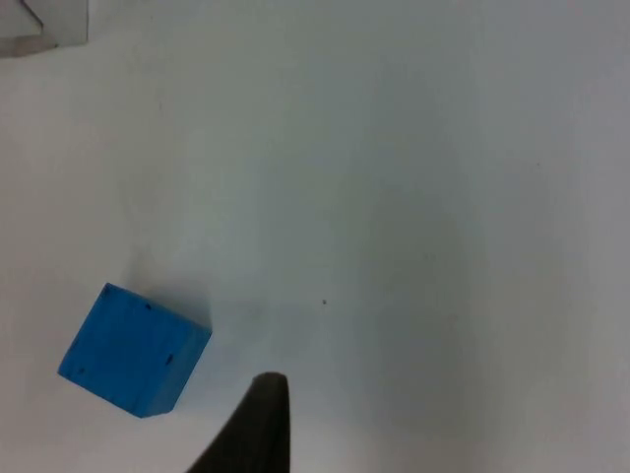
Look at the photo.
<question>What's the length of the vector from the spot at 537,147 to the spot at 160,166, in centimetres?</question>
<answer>22.4 cm</answer>
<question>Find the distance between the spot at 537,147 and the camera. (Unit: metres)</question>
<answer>0.351 m</answer>
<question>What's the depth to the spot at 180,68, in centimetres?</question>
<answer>38.0 cm</answer>
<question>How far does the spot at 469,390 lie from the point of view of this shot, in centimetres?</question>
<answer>32.4 cm</answer>
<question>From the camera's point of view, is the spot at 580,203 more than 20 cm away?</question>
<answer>Yes</answer>
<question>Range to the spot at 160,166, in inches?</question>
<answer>14.4 in</answer>
